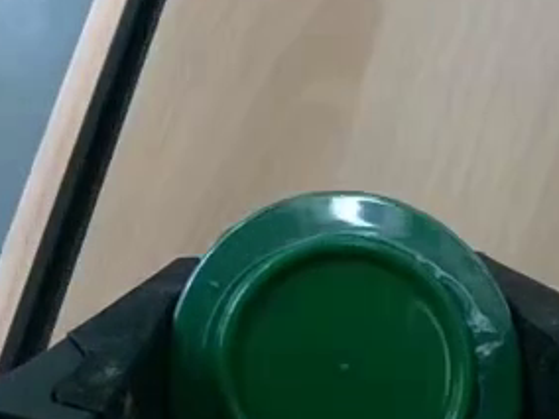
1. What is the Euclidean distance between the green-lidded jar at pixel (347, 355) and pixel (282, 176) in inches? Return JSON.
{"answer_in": 5.2}
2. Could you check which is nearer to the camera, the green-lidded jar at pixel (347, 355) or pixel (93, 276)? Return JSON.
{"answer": "green-lidded jar at pixel (347, 355)"}
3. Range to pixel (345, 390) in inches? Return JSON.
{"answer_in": 3.0}
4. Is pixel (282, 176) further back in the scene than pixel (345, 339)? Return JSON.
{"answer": true}
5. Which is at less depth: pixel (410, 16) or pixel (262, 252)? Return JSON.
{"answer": "pixel (262, 252)"}
